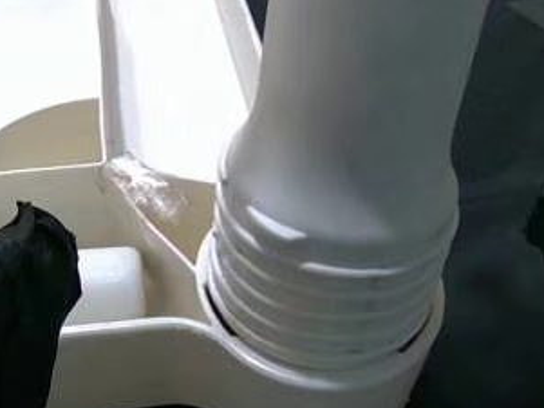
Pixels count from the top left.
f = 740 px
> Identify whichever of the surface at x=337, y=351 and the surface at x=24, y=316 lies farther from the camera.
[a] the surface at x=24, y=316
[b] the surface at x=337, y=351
[b] the surface at x=337, y=351
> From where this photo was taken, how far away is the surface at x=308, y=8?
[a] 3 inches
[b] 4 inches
[b] 4 inches
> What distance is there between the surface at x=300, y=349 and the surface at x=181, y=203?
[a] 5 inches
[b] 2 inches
[b] 2 inches
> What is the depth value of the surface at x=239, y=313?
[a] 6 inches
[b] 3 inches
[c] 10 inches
[a] 6 inches
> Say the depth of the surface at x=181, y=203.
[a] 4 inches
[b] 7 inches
[b] 7 inches
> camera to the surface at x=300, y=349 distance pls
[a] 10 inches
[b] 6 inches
[b] 6 inches
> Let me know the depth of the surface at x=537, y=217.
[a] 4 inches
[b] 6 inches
[a] 4 inches
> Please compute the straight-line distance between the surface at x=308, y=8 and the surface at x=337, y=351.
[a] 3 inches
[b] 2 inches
[a] 3 inches
